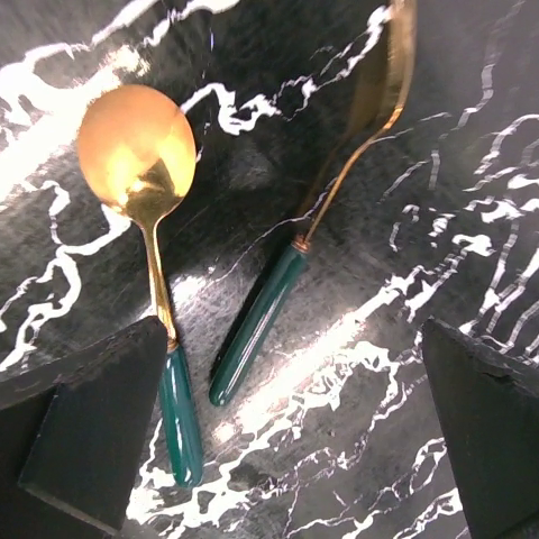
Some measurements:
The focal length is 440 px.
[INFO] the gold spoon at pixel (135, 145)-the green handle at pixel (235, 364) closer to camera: The gold spoon.
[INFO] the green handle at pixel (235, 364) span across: 1.2 cm.
